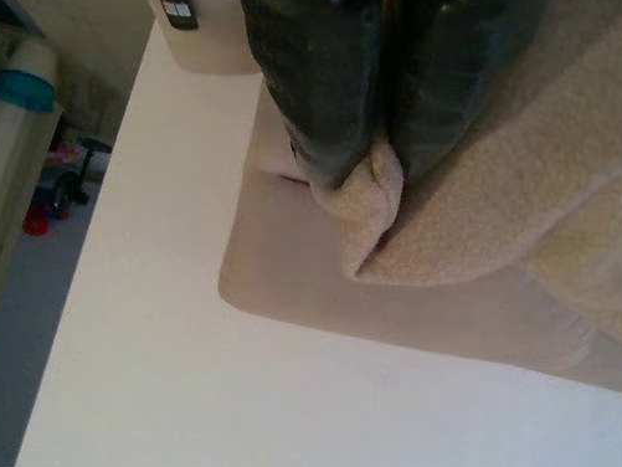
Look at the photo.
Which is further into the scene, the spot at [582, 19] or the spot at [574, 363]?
The spot at [574, 363]
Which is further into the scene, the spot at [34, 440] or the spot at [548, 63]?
The spot at [34, 440]
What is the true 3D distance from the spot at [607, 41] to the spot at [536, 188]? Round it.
1 inch
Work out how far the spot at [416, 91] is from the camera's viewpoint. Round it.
3 inches
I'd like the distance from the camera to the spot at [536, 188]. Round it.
3 inches
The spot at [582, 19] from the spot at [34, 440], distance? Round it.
50 inches
